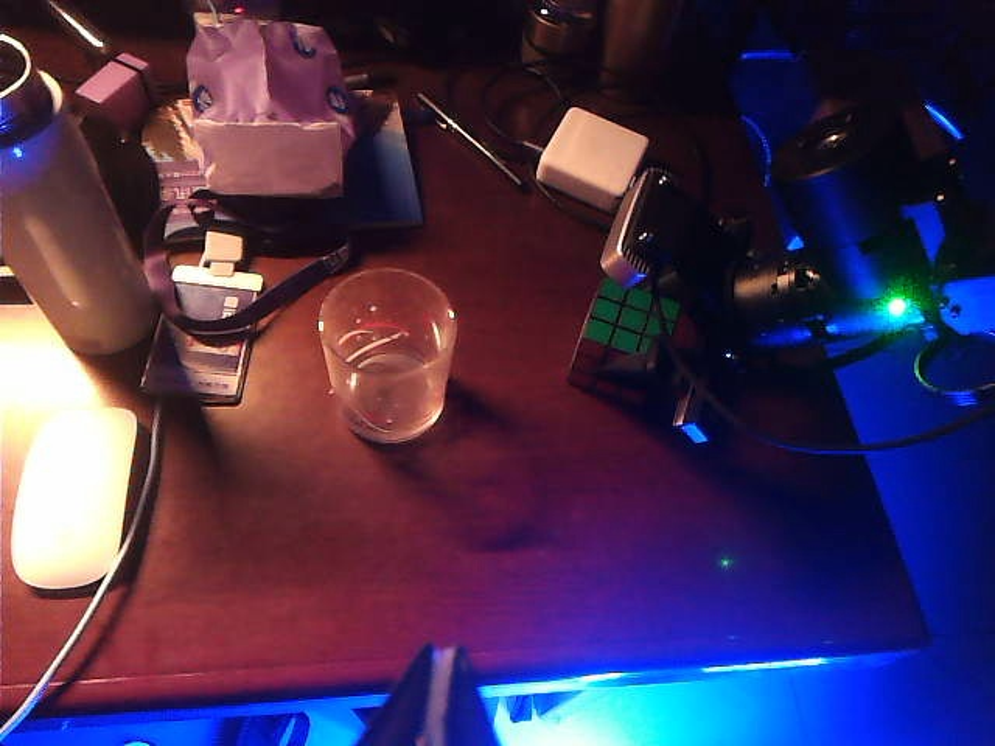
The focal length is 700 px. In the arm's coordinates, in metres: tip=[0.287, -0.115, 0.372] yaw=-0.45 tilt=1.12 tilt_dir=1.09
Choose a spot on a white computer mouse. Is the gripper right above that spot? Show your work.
White computer mouse: at (67, 527)
Where the gripper would land: below the image
Offset right in the image ≈ -0.221 m
Offset up in the image ≈ 0.133 m
Image right, in the arm's axes = (cos(yaw), sin(yaw)) = (cos(-0.45), sin(-0.45)) = (0.900, -0.435)
Image up, in the arm's axes = (-sin(yaw), cos(yaw)) = (0.435, 0.900)
Move = offset right · image right + offset up · image up = -0.221 · (0.900, -0.435) + 0.133 · (0.435, 0.900) = (-0.141, 0.216) m
Target = tip + move = (0.287, -0.115) + (-0.141, 0.216) = (0.146, 0.101) m
Length of the move = √((-0.141)² + 0.216²) = 0.258 m
Lined up (within 0.02 m)? 0.258 ≥ 0.02, so no
